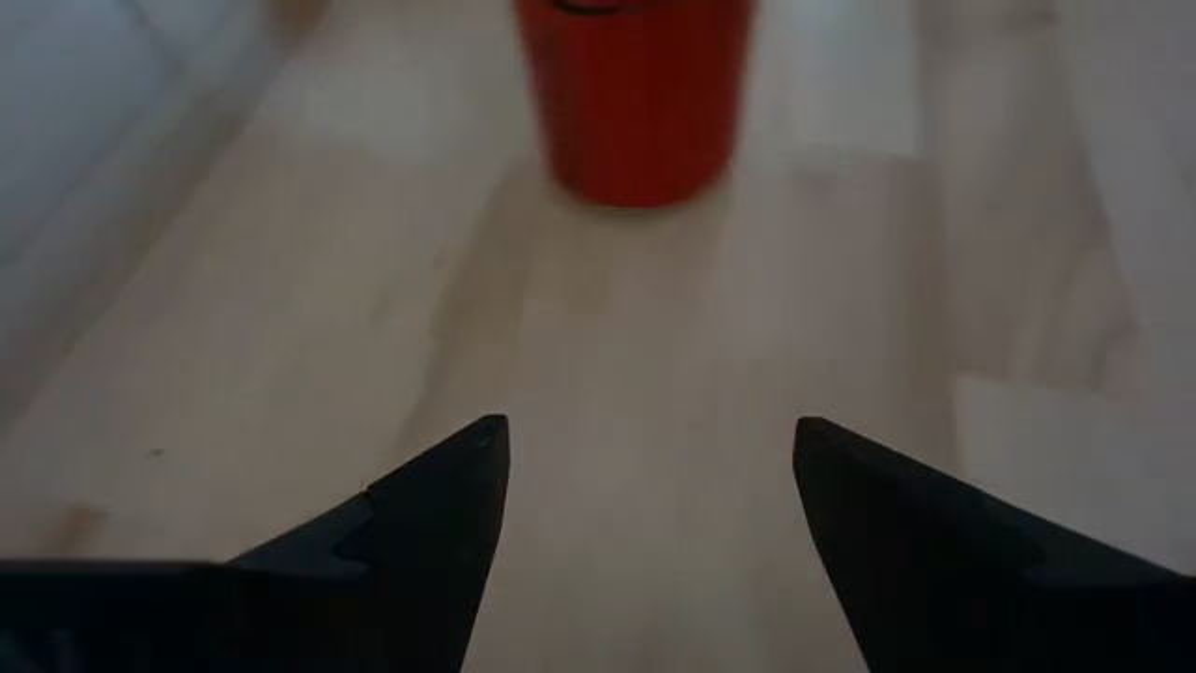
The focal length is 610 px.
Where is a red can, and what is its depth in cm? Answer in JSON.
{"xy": [638, 58], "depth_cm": 14.7}
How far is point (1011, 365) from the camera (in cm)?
15.5
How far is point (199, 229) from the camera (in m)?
0.204
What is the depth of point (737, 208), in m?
0.189
